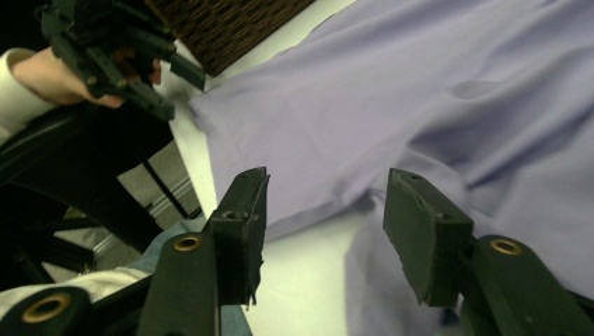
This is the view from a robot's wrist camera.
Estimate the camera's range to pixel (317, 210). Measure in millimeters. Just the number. 193
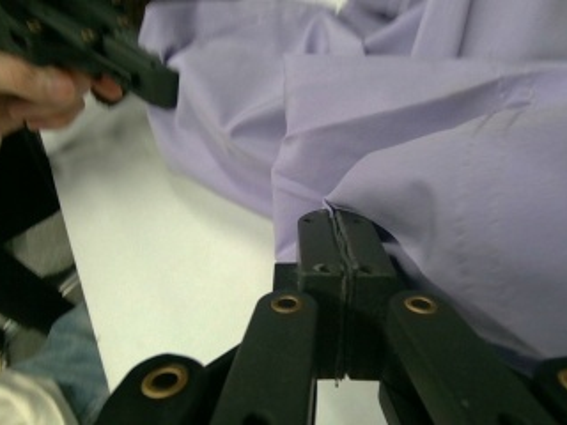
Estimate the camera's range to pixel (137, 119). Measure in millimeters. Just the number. 320
